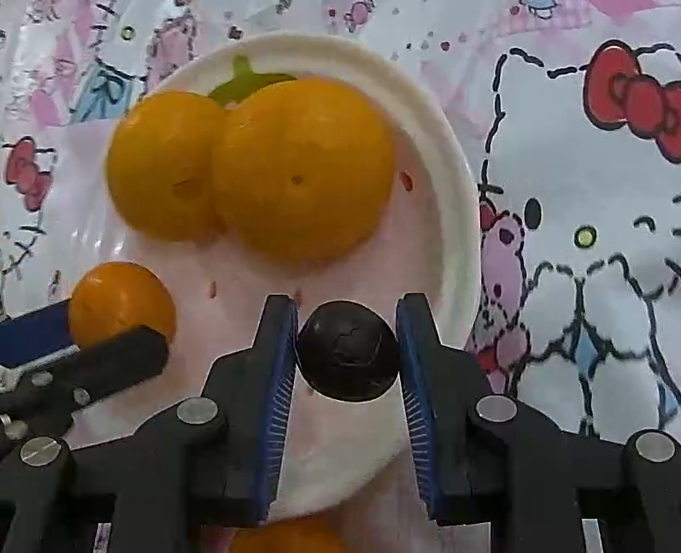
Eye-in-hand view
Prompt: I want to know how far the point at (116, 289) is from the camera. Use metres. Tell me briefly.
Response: Depth: 0.176 m.

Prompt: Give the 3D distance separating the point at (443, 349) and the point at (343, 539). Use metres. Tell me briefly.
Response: ~0.119 m

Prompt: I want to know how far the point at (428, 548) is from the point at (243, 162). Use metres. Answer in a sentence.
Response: They're about 0.147 m apart.

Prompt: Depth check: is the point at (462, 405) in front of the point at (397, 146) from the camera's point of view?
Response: Yes

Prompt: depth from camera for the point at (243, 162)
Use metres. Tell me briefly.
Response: 0.170 m, roughly.

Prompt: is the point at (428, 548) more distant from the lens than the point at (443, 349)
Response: Yes

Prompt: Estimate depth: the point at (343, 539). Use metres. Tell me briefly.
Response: Looks like 0.181 m.

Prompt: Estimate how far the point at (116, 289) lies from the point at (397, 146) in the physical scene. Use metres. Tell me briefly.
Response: Close to 0.113 m.

